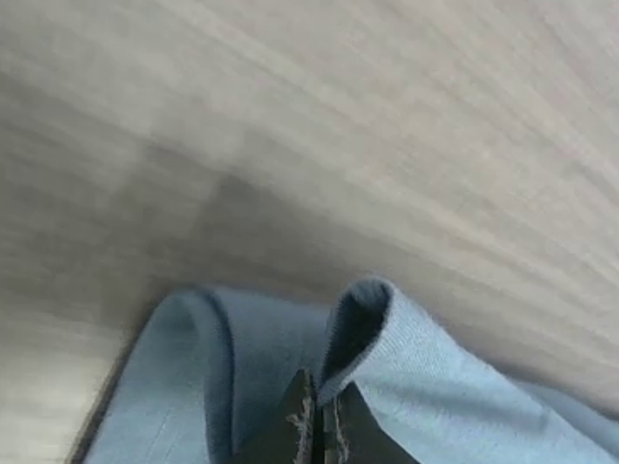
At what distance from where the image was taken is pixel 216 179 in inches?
5.97

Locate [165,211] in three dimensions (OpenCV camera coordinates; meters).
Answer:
(-0.031, -0.004, 0.147)

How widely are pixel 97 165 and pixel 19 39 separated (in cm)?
2.6

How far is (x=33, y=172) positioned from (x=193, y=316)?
47 mm

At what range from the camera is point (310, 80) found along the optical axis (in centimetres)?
15.8

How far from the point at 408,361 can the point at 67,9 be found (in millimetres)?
109

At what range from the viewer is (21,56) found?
12.0cm

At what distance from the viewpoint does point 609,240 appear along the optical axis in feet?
0.905

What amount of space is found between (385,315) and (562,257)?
4.97 inches

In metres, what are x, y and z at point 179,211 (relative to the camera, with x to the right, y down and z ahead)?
(-0.028, -0.004, 0.149)

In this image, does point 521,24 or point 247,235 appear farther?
point 521,24

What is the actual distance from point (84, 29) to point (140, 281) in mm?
53

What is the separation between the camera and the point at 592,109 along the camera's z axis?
0.765ft

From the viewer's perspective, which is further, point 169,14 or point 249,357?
point 249,357

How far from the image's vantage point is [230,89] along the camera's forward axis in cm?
14.7

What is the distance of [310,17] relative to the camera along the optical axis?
0.153 m

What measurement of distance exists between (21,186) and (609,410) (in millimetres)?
322

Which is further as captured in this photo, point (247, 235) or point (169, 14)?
point (247, 235)

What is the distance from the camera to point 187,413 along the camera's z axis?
6.47 inches

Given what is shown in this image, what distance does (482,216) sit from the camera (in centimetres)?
21.6

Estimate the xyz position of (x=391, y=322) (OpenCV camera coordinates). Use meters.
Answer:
(0.020, 0.021, 0.156)

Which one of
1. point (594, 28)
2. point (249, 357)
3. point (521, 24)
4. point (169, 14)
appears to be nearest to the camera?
point (169, 14)

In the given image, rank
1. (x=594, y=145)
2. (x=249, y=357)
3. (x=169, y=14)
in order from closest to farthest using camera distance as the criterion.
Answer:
(x=169, y=14) → (x=249, y=357) → (x=594, y=145)
